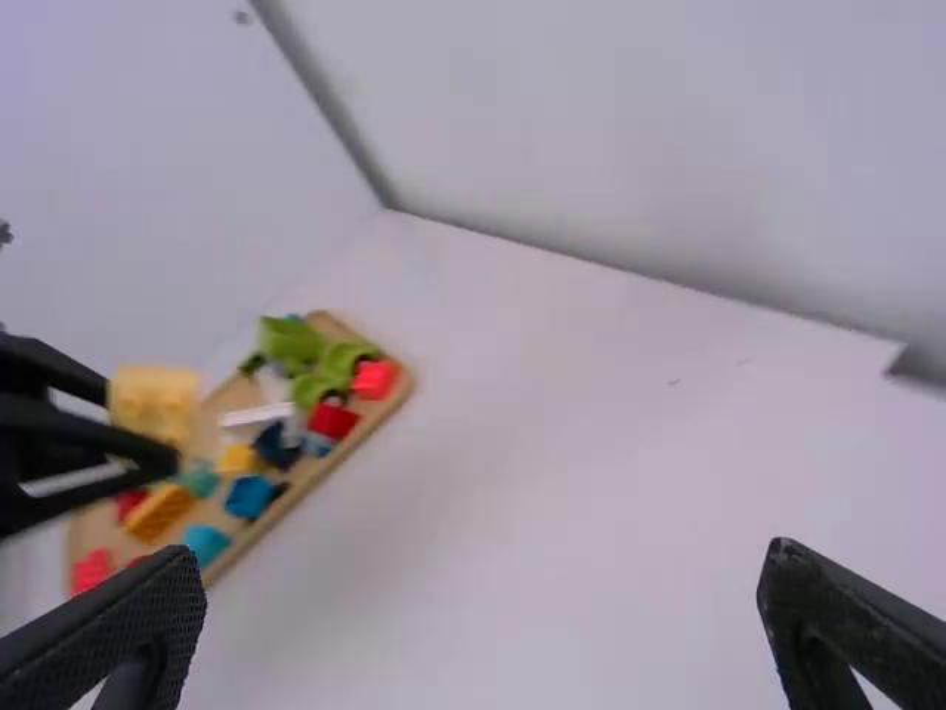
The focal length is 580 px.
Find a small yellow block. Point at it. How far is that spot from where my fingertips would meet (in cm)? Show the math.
Where the fingertips would meet: at (478, 574), depth ≈ 9.5 cm
Small yellow block: at (172, 502), depth ≈ 56.0 cm
Forward = object depth − fingertip depth = 56.0 − 9.5 = 46.5 cm
Right of the fingertips ≈ -29.5 cm
Down from the fingertips ≈ 10.1 cm
Total distance = √(forward² + right² + down²) = √(46.5² + (-29.5)² + 10.1²) = 56.0 cm
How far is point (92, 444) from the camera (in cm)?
23.2
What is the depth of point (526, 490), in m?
0.41
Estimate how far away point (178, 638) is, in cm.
8.8
